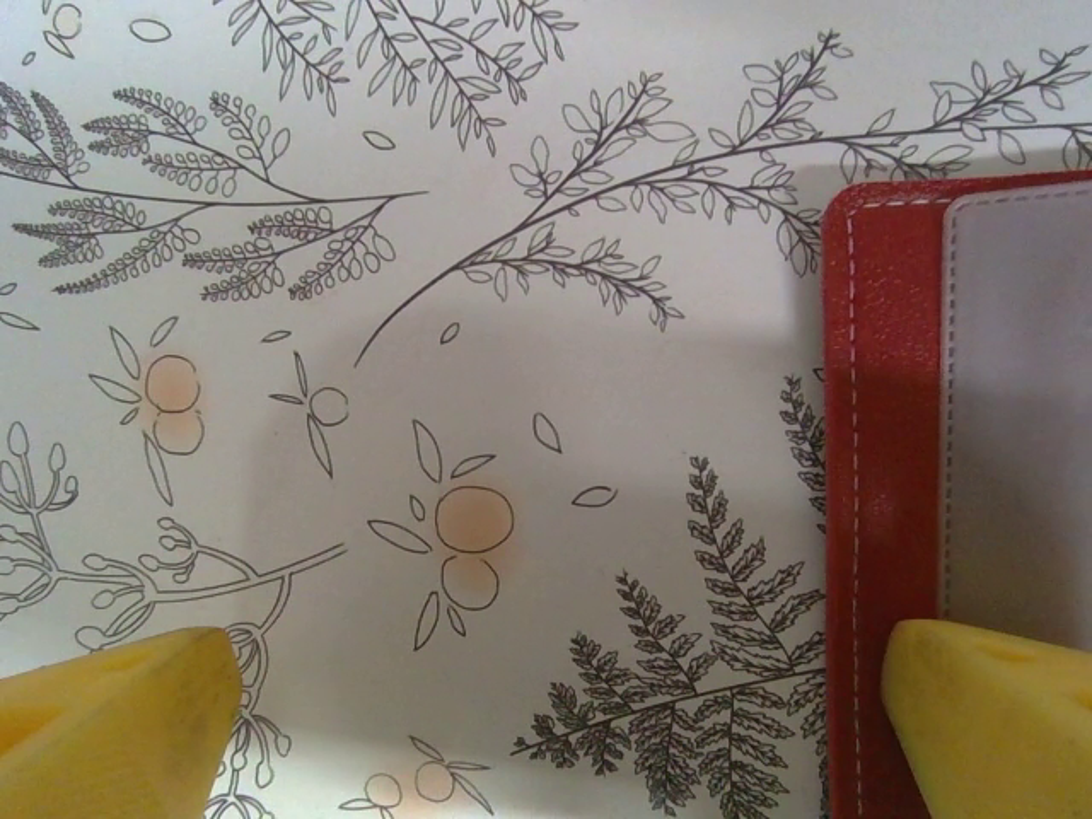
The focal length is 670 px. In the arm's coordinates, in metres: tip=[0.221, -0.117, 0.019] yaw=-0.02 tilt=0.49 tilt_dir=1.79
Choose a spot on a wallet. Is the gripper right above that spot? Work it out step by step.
Wallet: at (958, 280)
Going straight down, the gripper lands at: (572, 632)
Offset right in the image: about 0.054 m
Offset up in the image: about 0.051 m
Image right, in the arm's axes = (cos(yaw), sin(yaw)) = (cos(-0.02), sin(-0.02)) = (1.000, -0.020)
Image up, in the arm's axes = (-sin(yaw), cos(yaw)) = (0.020, 1.000)
Move = offset right * image right + offset up * image up = 0.054 * (1.000, -0.020) + 0.051 * (0.020, 1.000) = (0.055, 0.050) m
New position = tip + move = (0.221, -0.117) + (0.055, 0.050) = (0.276, -0.067) m
Distance to move = sqrt(0.055^2 + 0.050^2) = 0.074 m
Lined up (within 0.02 m)? 0.074 >= 0.02, so no
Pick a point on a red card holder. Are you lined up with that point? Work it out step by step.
Red card holder: at (881, 226)
Going straight down, the gripper lands at: (572, 632)
Offset right in the image: about 0.045 m
Offset up in the image: about 0.058 m
Image right, in the arm's axes = (cos(yaw), sin(yaw)) = (cos(-0.02), sin(-0.02)) = (1.000, -0.020)
Image up, in the arm's axes = (-sin(yaw), cos(yaw)) = (0.020, 1.000)
Move = offset right * image right + offset up * image up = 0.045 * (1.000, -0.020) + 0.058 * (0.020, 1.000) = (0.046, 0.057) m
New position = tip + move = (0.221, -0.117) + (0.046, 0.057) = (0.267, -0.060) m
Distance to move = sqrt(0.046^2 + 0.057^2) = 0.073 m
Lined up (within 0.02 m)? 0.073 >= 0.02, so no
